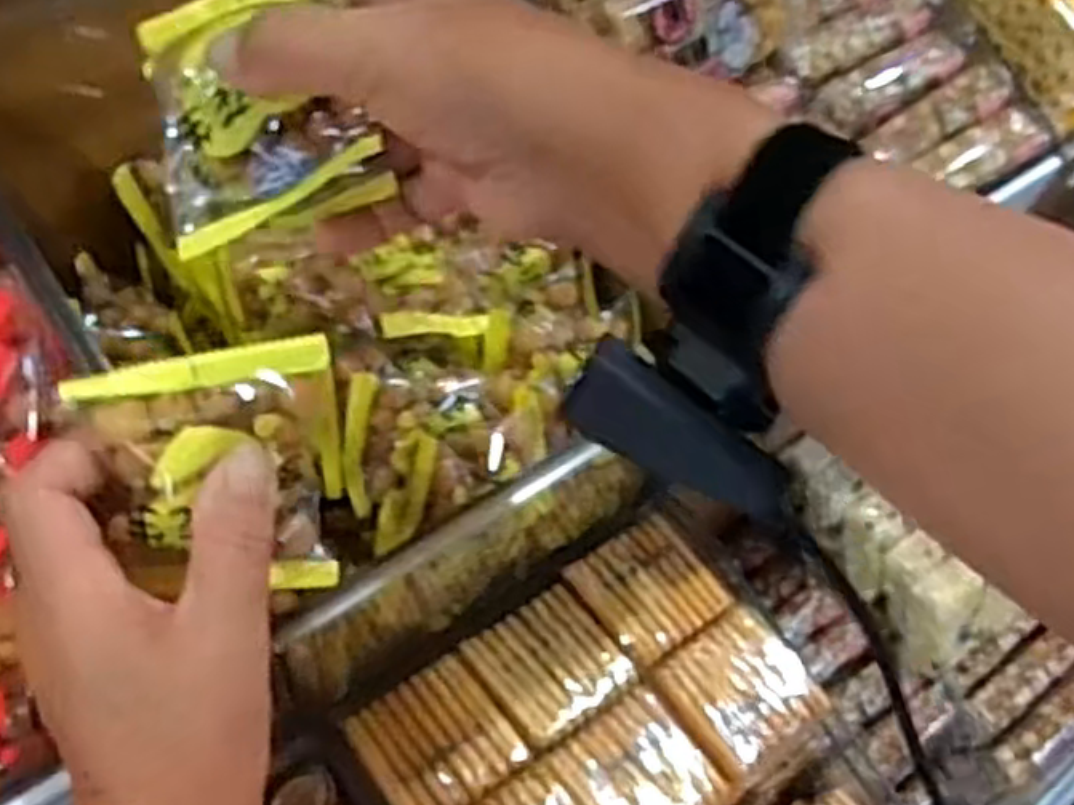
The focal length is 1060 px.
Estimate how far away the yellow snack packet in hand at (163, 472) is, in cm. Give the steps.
Endpoints: (62, 408), (336, 408)
True size ≈ 8.9 cm
Size in the image = 336 - 62 = 274 px
Depth = focal length * true size / size in the image = 1060 * 8.9 / 274 = 34.4 cm
